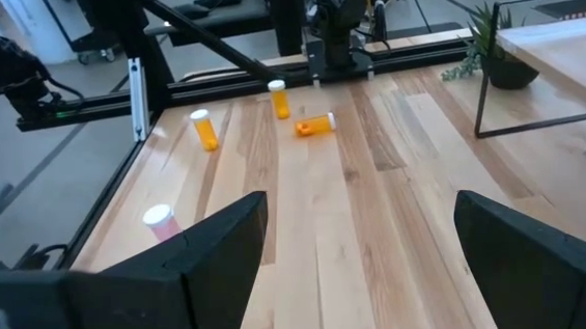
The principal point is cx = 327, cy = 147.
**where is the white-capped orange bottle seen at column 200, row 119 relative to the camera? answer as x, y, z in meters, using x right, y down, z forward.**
[-0.195, -0.043, 0.500]

